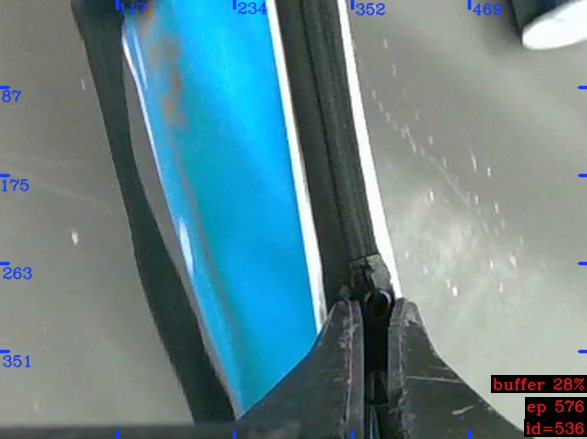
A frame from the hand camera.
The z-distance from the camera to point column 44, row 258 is 331 mm.
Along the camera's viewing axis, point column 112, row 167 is 340 mm out.
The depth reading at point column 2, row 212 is 331 mm.
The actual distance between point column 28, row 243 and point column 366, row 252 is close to 243 mm.
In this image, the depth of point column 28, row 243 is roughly 331 mm.
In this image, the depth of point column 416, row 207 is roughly 358 mm.
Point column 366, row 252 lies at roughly 138 mm from the camera.
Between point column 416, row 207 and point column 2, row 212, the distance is 216 mm.
